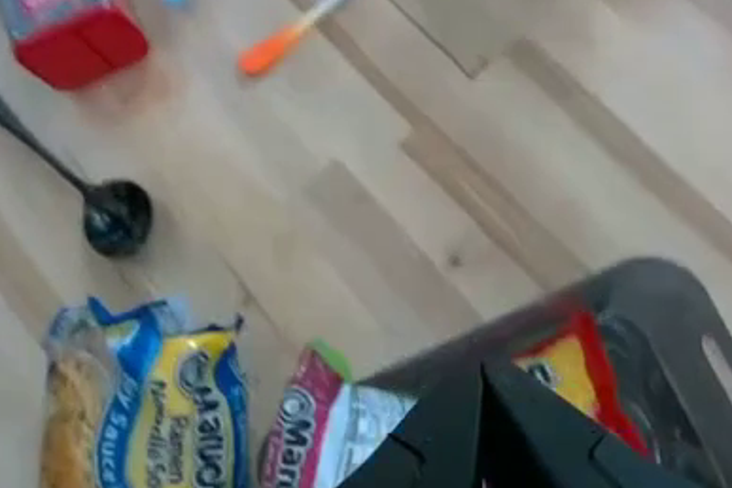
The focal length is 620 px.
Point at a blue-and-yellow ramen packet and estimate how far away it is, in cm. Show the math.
Position in the image: (142, 456)
Opposite edges: (48, 406), (245, 410)
Size in the image = sqrt((245 - 48)^2 + (410 - 406)^2) = 197 px
Real size: about 9.5 cm
Distance from the camera = focal length * real size / size in the image = 620 * 9.5 / 197 = 29.9 cm
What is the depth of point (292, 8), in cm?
37.8
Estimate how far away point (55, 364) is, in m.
0.294
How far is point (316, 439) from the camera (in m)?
0.208
